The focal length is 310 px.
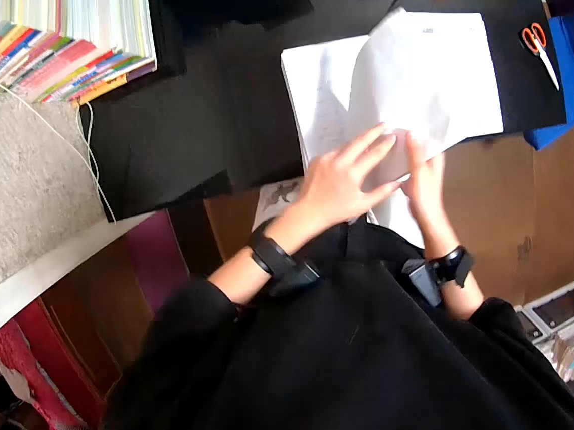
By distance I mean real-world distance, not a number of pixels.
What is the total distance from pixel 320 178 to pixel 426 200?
0.437 ft

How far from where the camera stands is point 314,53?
0.535 metres

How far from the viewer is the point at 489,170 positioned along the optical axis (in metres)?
1.466

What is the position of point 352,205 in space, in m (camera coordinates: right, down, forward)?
(0.080, -0.012, 0.373)

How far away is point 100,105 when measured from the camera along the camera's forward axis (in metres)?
0.741

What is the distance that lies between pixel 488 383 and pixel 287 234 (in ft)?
0.936

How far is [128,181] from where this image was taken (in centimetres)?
89.4

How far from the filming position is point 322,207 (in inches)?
14.93

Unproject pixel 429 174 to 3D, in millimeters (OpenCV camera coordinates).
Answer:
(170, -47, 340)

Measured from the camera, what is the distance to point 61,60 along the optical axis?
429mm

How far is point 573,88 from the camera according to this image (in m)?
0.725

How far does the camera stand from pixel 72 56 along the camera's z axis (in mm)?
432

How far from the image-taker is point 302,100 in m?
0.569

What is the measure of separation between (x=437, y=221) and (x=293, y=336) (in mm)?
218

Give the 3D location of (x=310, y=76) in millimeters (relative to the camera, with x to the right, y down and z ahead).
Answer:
(43, -266, 552)

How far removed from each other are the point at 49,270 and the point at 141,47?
0.539 metres
